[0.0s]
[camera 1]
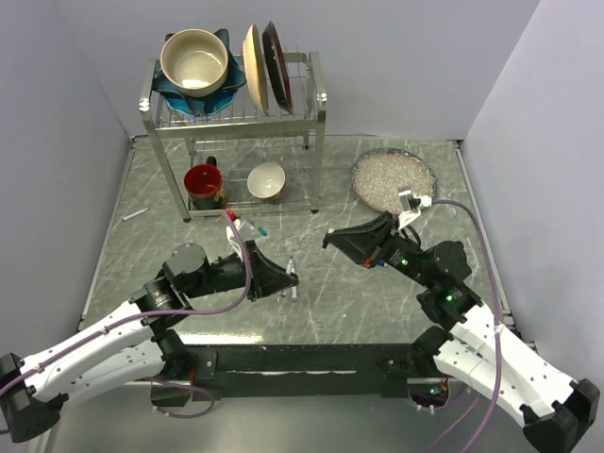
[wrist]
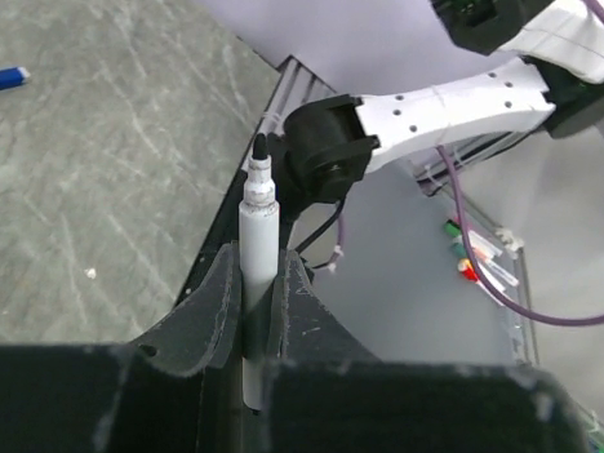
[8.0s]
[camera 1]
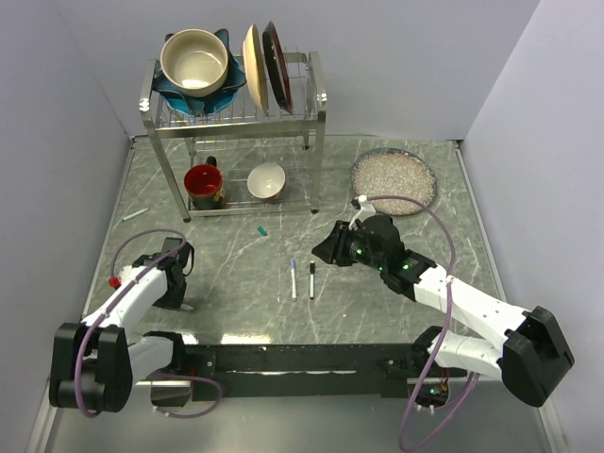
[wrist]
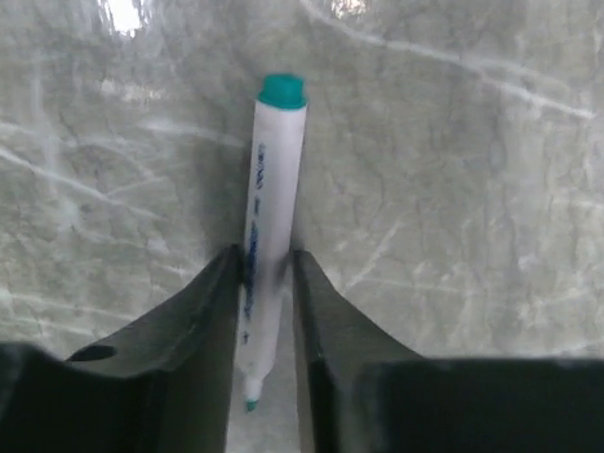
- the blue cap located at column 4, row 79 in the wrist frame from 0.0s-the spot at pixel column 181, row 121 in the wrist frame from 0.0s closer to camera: The blue cap located at column 4, row 79 in the wrist frame from 0.0s.
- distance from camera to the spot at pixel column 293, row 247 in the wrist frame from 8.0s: 6.0 inches.
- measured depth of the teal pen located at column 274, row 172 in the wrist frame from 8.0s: 5.2 inches.
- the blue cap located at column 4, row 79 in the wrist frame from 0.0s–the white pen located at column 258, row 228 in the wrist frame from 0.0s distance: 15.9 inches.
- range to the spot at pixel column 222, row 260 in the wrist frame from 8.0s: 5.1 inches.
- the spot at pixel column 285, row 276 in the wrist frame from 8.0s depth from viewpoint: 6.1 inches.
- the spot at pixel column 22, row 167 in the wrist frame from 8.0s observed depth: 5.2 inches.
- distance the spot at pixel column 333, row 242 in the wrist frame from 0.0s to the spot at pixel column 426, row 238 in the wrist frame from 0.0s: 8.3 inches.
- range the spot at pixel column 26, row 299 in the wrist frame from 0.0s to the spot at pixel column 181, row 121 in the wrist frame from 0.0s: 10.1 inches.
